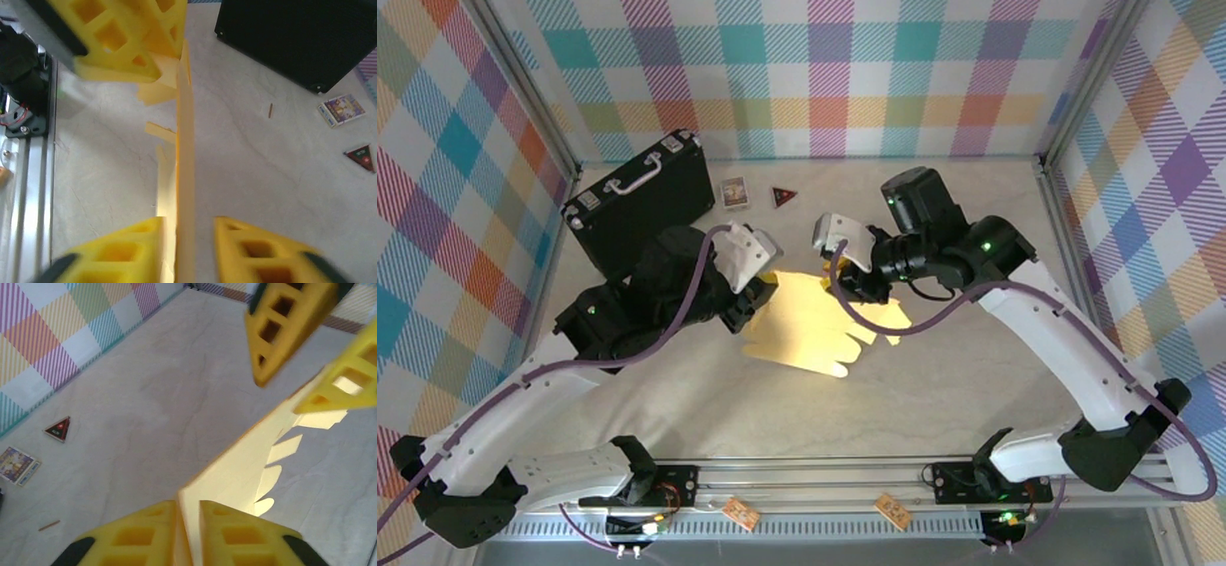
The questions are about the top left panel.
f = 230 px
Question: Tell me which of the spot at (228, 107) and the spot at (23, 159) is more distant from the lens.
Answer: spot at (228, 107)

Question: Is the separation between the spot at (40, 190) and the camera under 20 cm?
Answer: No

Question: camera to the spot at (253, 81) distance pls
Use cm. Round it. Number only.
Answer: 53

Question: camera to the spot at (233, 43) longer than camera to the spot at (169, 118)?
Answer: Yes

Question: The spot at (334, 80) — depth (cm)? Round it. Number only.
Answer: 47

